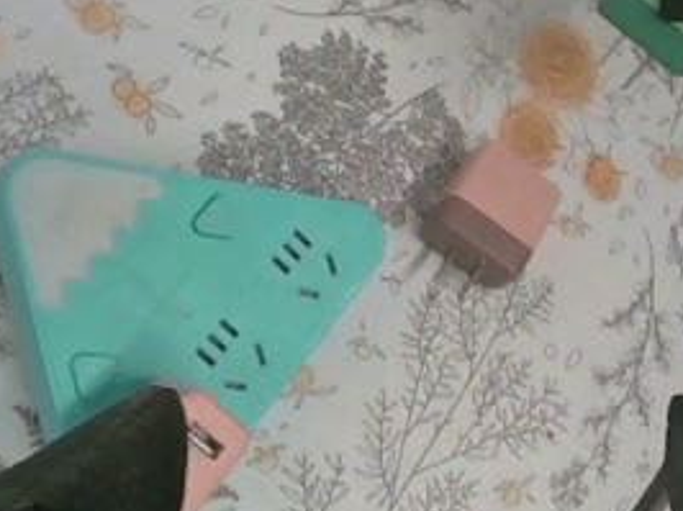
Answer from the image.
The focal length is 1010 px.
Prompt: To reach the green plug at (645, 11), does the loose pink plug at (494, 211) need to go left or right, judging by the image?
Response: right

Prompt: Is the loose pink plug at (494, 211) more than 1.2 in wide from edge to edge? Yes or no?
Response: yes

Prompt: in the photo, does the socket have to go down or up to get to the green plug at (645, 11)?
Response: up

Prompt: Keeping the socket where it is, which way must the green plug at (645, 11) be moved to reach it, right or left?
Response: left

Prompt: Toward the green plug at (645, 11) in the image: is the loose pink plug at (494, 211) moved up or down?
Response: up

